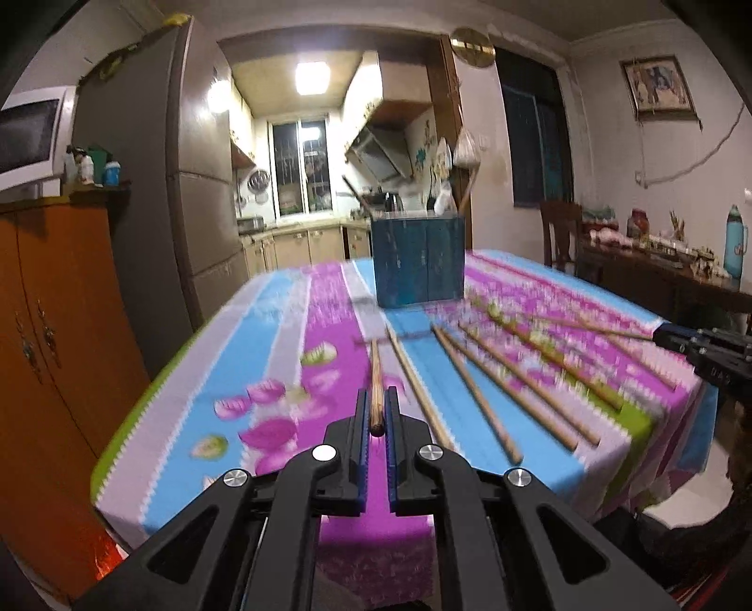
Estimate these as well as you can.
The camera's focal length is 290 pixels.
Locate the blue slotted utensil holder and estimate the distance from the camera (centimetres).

column 417, row 259, 42.5 centimeters

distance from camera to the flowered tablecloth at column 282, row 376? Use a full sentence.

The camera is separated from the flowered tablecloth at column 282, row 376 by 29.3 centimeters.

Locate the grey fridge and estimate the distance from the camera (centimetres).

column 151, row 212, 68.7 centimeters

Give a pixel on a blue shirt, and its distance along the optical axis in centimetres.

I can't see the blue shirt here.

